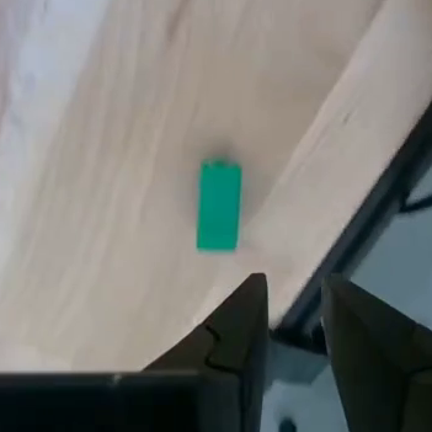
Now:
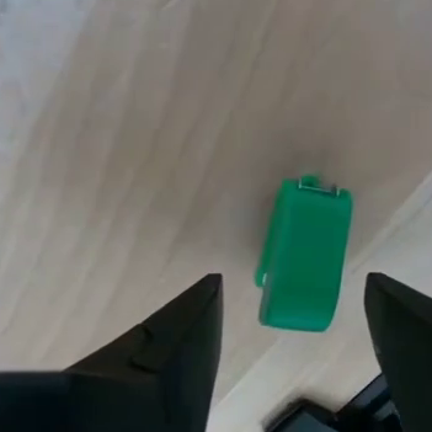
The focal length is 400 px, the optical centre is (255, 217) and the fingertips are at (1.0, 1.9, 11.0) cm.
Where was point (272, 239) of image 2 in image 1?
[201, 198]
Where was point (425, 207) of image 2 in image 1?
[299, 168]
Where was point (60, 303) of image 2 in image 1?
[76, 252]
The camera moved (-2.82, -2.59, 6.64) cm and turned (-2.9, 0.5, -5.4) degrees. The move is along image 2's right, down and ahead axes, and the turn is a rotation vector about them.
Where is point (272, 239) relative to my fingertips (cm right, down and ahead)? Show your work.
Match in image 1: (201, 198)
Lens distortion: small
Corrected for the turn = (201, 198) rotated by (2.9, -0.5, 5.4) degrees = (200, 172)
Parallax in x = 200 - 272 = -72 px
Pixels from centre = 200 - 255 = -55 px
Depth = (focal length × move right - pixels from centre × move ahead) / parallax = (400 × (-2.82) - (-55) × 6.64) / (-72) = (-1128 - (-365.2)) / (-72) = -762.8 / (-72) = 10.6 cm
Right of the camera = (x - centre x) × depth / focal length = (272 - 255) × 10.6 / 400 = 0.5 cm
Down from the camera = (y - centre y) × depth / focal length = (239 - 217) × 10.6 / 400 = 0.6 cm
Offset = (right, down, depth) - fingertips = (0.5, 0.6, 10.6) - (1.0, 1.9, 11.0) = (-0.5, -1.3, -0.4) cm
Between the fingers? maybe
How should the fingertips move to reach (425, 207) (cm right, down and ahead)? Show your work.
Match in image 1: (299, 168)
Lens distortion: small
Corrected for the turn = (299, 168) rotated by (2.9, -0.5, 5.4) degrees = (301, 152)
Parallax in x = 301 - 425 = -124 px
Pixels from centre = 301 - 255 = 46 px
Depth = (focal length × move right - pixels from centre × move ahead) / parallax = (400 × (-2.82) - 46 × 6.64) / (-124) = (-1128 - 305.44) / (-124) = -1433.44 / (-124) = 11.6 cm
Right of the camera = (x - centre x) × depth / focal length = (425 - 255) × 11.6 / 400 = 4.9 cm
Down from the camera = (y - centre y) × depth / focal length = (207 - 217) × 11.6 / 400 = -0.3 cm
Offset = (right, down, depth) - fingertips = (4.9, -0.3, 11.6) - (1.0, 1.9, 11.0) = (3.9, -2.2, 0.6) cm
Between the fingers? no
